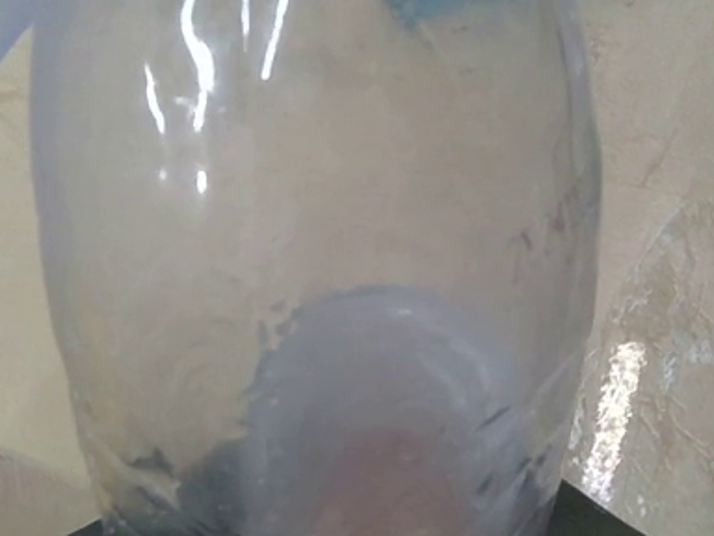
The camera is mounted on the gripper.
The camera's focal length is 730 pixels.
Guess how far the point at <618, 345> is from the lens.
Around 29.1 centimeters

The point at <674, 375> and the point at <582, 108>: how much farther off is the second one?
Around 9.4 centimeters

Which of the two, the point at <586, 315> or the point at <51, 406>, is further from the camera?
The point at <51, 406>

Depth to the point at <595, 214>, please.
Around 32.9 centimeters

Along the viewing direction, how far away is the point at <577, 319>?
Around 30.6 centimeters

